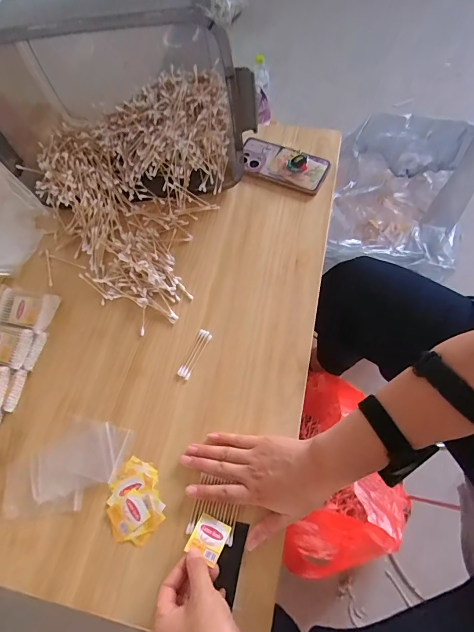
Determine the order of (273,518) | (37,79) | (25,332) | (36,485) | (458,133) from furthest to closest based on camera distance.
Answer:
1. (458,133)
2. (37,79)
3. (25,332)
4. (36,485)
5. (273,518)

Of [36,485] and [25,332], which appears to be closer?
[36,485]

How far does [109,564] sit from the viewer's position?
1.368 feet

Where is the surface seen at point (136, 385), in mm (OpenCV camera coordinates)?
(-139, 97, 496)

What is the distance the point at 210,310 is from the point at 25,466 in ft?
1.035

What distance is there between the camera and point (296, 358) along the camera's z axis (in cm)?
48.4

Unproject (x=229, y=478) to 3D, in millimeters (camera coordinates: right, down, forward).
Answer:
(-9, 200, 432)

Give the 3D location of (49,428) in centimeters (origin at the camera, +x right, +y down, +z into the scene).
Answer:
(-24.7, 14.9, 47.9)

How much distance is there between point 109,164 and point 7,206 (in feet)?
0.629

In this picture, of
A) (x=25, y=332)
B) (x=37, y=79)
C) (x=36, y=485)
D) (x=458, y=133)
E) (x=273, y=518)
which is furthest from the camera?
(x=458, y=133)

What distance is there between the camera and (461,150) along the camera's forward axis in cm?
102.0

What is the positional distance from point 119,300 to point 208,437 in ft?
0.812

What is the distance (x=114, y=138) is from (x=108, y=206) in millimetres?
126

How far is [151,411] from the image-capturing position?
48.2 cm

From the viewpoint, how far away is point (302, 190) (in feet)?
1.944

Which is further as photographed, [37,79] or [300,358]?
[37,79]

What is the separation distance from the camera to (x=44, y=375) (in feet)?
1.679

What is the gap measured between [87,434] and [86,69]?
61.9cm

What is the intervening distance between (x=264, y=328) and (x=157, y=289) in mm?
174

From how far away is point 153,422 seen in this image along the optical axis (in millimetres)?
476

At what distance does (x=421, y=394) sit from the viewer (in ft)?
1.076

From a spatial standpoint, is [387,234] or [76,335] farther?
[387,234]

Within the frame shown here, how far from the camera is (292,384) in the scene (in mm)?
470
